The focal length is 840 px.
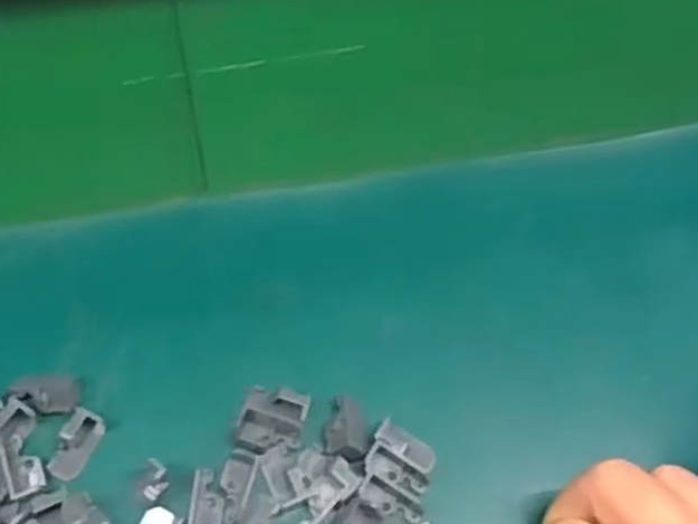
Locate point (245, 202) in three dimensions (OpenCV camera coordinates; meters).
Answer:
(-0.040, -0.023, 0.322)

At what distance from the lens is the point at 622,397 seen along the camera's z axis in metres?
0.319

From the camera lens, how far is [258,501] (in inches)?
11.02

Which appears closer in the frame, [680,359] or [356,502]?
[356,502]

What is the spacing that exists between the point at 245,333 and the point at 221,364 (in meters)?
0.015

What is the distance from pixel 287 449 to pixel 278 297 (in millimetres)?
58

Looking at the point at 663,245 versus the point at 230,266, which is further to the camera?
the point at 663,245

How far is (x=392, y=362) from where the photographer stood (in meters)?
0.314

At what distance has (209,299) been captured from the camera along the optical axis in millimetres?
312

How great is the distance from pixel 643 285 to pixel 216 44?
0.225 metres

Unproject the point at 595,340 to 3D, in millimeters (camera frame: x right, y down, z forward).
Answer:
(94, 29, 331)

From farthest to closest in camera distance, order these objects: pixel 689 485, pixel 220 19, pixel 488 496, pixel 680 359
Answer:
pixel 220 19 → pixel 680 359 → pixel 488 496 → pixel 689 485

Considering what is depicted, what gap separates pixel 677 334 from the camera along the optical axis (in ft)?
1.109

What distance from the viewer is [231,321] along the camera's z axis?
0.312 meters

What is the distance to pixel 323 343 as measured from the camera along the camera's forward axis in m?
0.315

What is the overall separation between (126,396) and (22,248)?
74 mm

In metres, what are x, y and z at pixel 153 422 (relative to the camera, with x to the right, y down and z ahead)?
(-0.067, 0.055, 0.290)

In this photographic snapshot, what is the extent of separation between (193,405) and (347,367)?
0.057m

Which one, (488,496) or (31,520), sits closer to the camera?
(31,520)

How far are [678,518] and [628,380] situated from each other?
3.46 inches

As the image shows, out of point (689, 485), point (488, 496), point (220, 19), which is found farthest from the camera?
point (220, 19)

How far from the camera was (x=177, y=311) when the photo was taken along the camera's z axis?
30.9 cm

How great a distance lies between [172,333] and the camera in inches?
12.01
